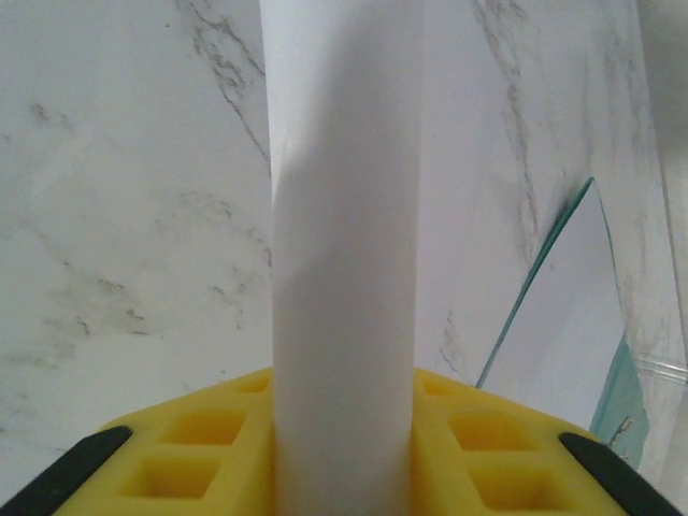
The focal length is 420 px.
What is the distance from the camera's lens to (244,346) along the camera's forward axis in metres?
0.137

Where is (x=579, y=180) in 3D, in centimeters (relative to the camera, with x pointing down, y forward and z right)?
(-5.6, 30.9, 17.6)

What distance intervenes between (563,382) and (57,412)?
1.136 feet

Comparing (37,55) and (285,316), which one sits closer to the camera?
(285,316)

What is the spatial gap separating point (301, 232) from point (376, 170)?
0.048 feet

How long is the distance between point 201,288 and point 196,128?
0.046m

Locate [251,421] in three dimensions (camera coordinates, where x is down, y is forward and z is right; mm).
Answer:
(26, 67, -15)

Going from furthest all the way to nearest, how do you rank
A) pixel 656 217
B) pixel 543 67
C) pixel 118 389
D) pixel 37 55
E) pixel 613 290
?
pixel 656 217 > pixel 613 290 > pixel 543 67 > pixel 118 389 > pixel 37 55

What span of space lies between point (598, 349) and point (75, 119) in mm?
433

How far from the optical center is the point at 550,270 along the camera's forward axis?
0.291 metres

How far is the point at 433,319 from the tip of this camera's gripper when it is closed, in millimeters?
119

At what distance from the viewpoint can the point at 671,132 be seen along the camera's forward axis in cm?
43.9

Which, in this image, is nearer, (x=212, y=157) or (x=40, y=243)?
(x=40, y=243)

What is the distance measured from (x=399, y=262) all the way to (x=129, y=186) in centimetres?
7.9

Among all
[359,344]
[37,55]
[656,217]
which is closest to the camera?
[359,344]

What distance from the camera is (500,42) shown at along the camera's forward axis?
0.215 meters

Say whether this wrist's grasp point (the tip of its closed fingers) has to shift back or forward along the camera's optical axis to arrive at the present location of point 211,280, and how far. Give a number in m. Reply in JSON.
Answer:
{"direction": "forward", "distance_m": 0.031}

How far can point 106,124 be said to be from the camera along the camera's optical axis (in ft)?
0.338

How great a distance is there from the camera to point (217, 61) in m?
0.119

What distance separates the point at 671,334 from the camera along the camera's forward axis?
614 mm

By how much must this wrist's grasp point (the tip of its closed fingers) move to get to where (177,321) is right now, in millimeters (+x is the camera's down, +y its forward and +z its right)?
(-11, 26, -48)

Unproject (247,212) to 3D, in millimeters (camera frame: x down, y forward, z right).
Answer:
(-14, 132, -30)

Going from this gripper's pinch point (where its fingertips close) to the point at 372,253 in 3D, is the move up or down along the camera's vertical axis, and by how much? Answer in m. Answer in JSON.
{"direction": "up", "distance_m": 0.030}

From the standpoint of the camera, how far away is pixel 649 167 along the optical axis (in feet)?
1.408

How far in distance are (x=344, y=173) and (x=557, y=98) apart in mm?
262

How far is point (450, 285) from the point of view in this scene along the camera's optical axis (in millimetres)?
211

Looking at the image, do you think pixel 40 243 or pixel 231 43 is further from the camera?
pixel 231 43
